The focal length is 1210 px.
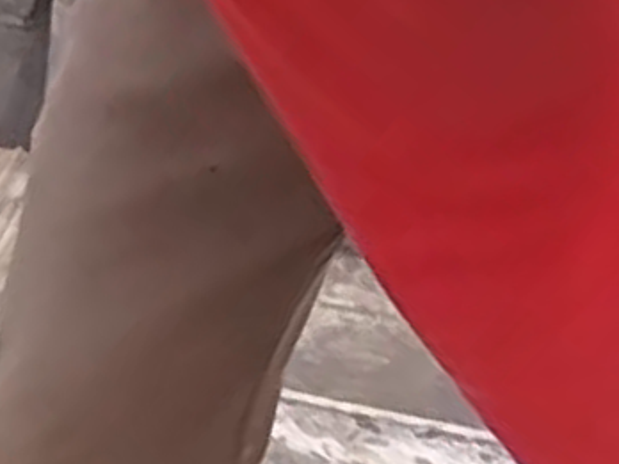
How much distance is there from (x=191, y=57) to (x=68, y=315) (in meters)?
0.126

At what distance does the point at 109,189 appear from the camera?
529 mm

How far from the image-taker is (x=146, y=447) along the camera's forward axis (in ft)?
1.922

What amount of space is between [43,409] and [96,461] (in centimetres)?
4.2

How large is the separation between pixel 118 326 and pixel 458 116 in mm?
311

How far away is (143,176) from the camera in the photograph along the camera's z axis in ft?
1.738

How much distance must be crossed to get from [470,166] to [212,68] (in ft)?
0.861

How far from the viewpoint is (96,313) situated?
542 millimetres

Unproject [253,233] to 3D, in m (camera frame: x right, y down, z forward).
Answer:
(-0.025, 0.001, 0.552)

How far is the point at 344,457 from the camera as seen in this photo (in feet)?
4.580

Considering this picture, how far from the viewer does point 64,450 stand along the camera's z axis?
1.819ft

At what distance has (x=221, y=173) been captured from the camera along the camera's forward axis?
53.7cm

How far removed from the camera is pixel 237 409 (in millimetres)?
625

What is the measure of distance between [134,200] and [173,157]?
0.025 metres

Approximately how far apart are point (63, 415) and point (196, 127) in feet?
0.476

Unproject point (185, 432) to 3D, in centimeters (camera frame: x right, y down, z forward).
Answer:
(-6.1, 10.0, 60.2)

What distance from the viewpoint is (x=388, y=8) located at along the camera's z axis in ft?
0.809

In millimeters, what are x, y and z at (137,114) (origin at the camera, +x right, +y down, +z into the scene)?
(-73, -51, 523)
